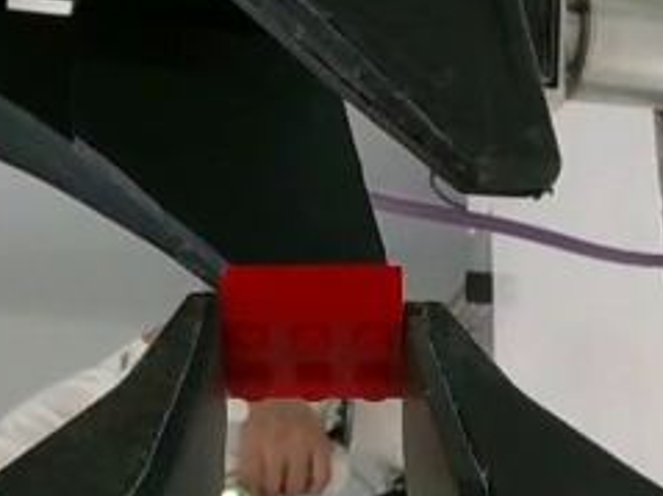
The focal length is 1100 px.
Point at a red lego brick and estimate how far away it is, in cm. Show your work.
Pixel: (309, 331)
Endpoints: (312, 267), (312, 400)
Span in pixels = 400 - 267 = 133 px
Actual span ≈ 1.7 cm
Depth = focal length · actual span / span in pixels = 1100 · 1.7 / 133 = 14.1 cm
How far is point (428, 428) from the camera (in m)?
0.102
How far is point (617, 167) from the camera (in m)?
0.696
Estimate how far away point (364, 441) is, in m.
1.220
